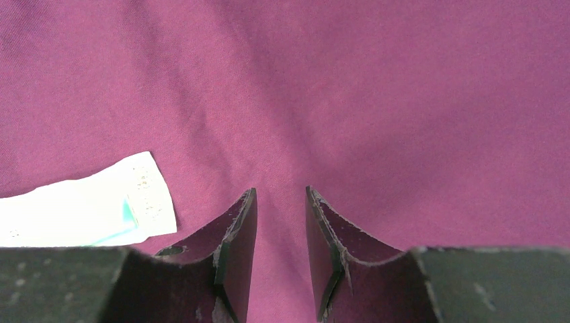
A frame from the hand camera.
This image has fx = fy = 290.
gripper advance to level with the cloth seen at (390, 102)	3.1 inches
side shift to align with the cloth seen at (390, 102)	3.0 inches to the right
